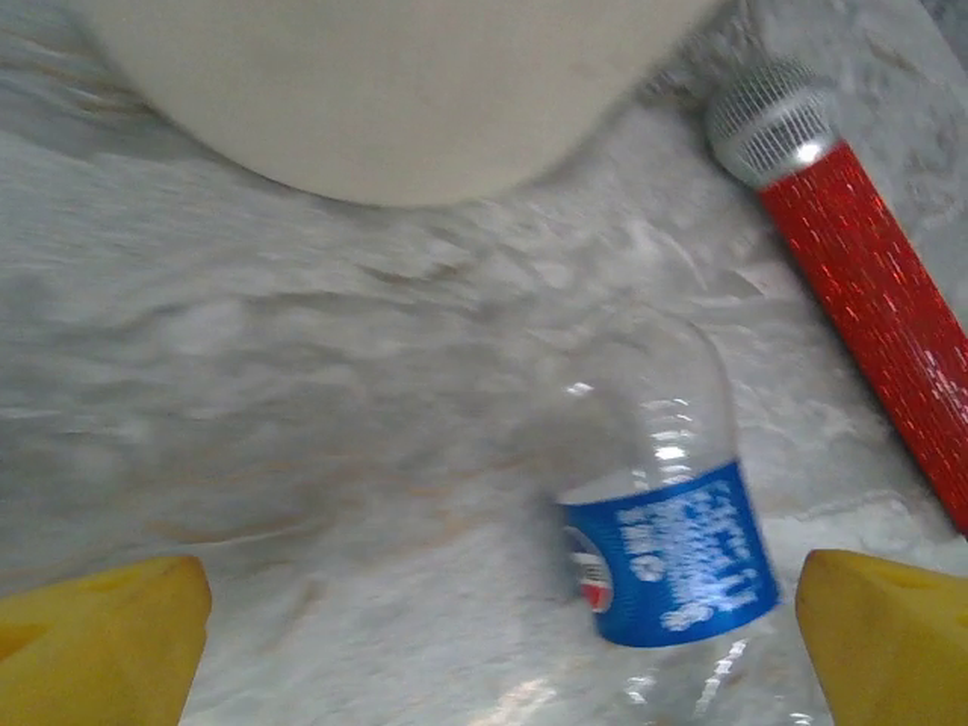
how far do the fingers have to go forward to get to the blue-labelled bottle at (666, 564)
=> 5.2 cm.
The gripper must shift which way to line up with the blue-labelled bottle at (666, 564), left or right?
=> Right.
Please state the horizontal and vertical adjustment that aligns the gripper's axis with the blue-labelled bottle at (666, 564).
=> 4.5 cm right; 4.5 cm down.
